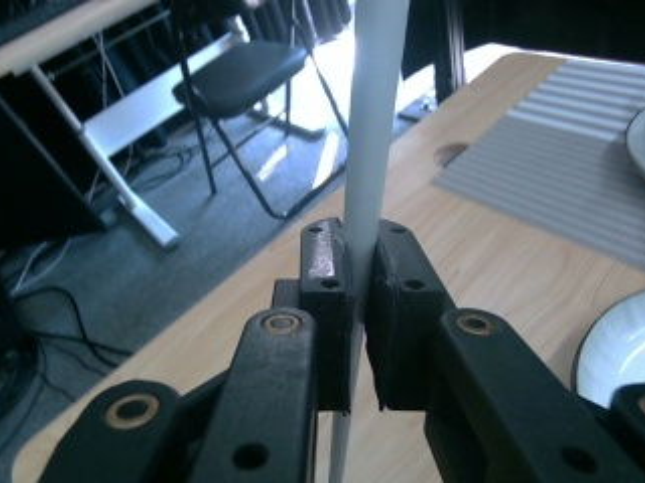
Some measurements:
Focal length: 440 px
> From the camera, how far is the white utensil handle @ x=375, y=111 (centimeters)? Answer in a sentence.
Along the camera's viewing axis, the white utensil handle @ x=375, y=111 is 7.4 centimeters out.
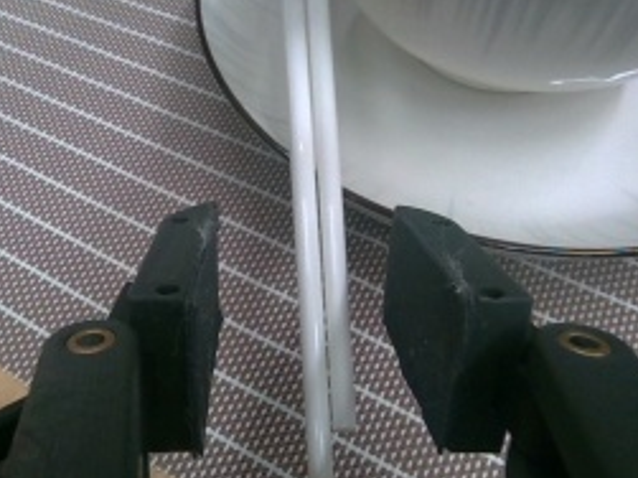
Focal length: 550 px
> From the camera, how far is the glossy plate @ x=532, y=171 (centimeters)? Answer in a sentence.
Along the camera's viewing axis, the glossy plate @ x=532, y=171 is 15.6 centimeters out.
